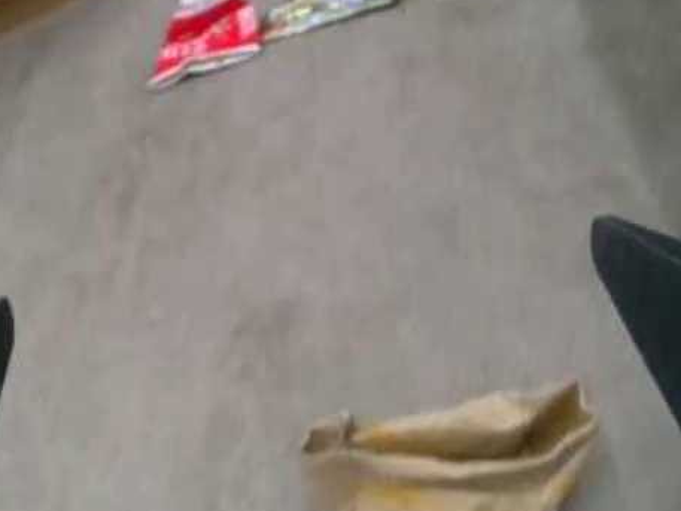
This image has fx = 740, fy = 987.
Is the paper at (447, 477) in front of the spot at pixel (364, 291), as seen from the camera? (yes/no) yes
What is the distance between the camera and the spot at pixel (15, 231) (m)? 0.897 m
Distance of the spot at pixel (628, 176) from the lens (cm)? 63.3 cm
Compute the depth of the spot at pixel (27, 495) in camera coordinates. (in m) 0.640 m
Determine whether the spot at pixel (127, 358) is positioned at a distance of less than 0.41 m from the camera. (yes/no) no
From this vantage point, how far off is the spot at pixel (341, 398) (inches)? 23.5 in
